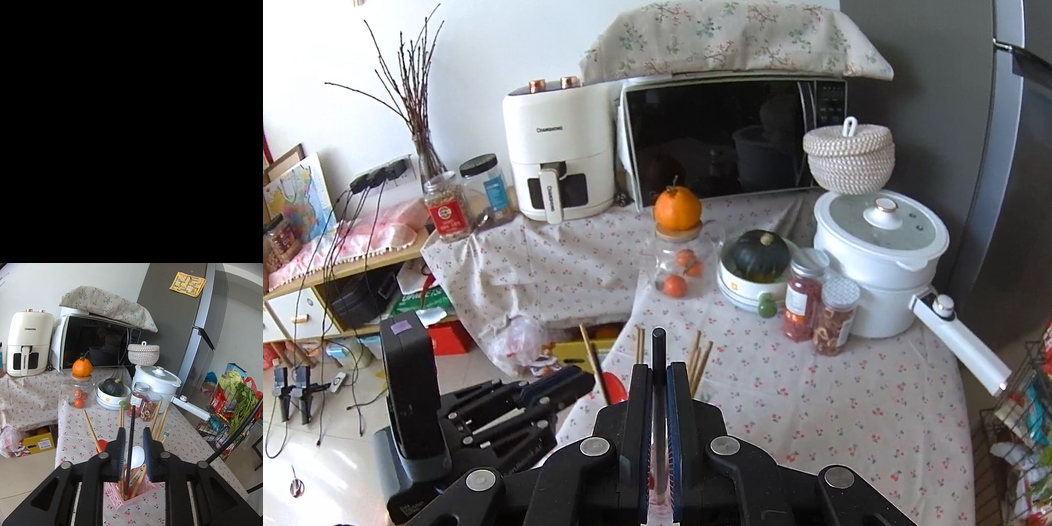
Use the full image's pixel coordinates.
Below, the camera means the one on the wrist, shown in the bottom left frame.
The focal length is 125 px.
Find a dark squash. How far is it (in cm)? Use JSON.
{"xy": [114, 392], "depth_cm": 52.3}
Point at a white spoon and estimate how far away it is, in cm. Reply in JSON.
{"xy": [137, 454], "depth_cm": 21.5}
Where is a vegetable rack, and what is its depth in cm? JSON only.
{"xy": [235, 402], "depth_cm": 47.1}
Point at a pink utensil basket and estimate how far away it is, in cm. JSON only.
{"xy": [132, 496], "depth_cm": 16.8}
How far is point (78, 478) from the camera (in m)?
0.064
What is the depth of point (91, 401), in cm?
54.8
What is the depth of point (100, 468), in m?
0.067
